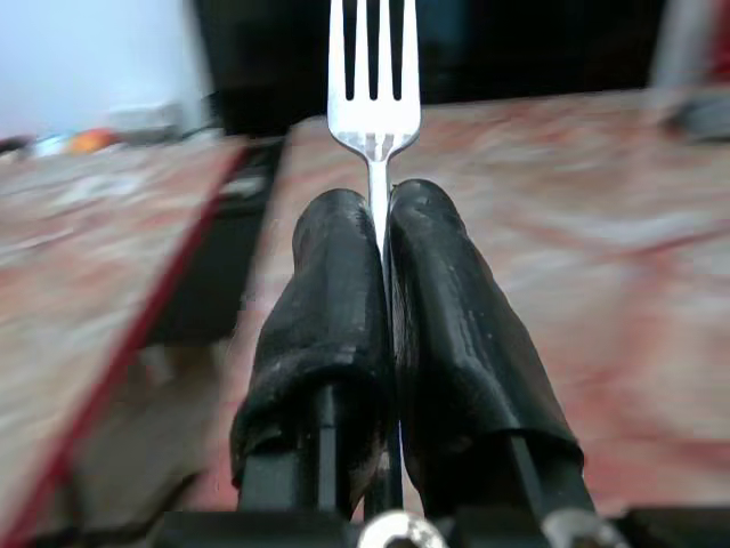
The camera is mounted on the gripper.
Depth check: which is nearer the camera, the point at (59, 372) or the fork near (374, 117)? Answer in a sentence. Looking at the point at (59, 372) and the fork near (374, 117), what sits nearer the lens is the fork near (374, 117).
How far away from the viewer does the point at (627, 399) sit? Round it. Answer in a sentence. Looking through the camera, the point at (627, 399) is about 22 cm away.
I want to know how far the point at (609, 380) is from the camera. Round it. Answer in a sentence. In this image, the depth of the point at (609, 380) is roughly 23 cm.
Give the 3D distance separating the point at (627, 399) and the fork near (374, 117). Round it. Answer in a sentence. As the crow flies, the point at (627, 399) to the fork near (374, 117) is 20 cm.
